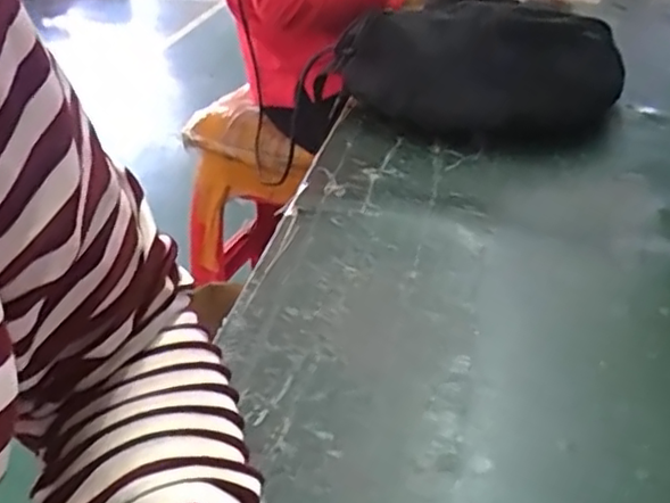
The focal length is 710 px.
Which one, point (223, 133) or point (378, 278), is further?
point (223, 133)

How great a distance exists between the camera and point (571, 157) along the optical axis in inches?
23.46

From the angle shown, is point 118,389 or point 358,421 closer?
point 118,389

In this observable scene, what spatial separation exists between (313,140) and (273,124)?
0.247 feet

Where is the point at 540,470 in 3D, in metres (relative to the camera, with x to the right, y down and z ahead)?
(0.098, 0.104, 0.335)

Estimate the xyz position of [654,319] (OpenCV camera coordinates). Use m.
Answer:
(0.190, 0.040, 0.416)

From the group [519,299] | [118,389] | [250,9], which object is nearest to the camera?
[118,389]

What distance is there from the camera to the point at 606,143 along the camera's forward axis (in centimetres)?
59.9

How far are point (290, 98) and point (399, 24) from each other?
360mm

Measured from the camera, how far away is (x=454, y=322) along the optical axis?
42.3 cm

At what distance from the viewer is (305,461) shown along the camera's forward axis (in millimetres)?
341

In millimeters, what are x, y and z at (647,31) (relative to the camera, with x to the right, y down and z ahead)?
(374, -263, 842)

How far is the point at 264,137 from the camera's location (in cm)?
102.7

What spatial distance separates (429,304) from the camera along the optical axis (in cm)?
43.6

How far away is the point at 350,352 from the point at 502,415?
0.092 metres

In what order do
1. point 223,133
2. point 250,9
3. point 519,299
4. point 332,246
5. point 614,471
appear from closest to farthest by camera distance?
1. point 614,471
2. point 519,299
3. point 332,246
4. point 250,9
5. point 223,133

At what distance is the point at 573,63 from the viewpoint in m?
0.578

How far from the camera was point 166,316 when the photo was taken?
0.974ft

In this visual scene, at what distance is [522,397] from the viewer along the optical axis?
372mm

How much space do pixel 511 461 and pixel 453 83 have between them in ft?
1.219

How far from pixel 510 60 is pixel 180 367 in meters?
0.413

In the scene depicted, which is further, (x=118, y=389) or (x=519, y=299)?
(x=519, y=299)

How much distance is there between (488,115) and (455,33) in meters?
0.079
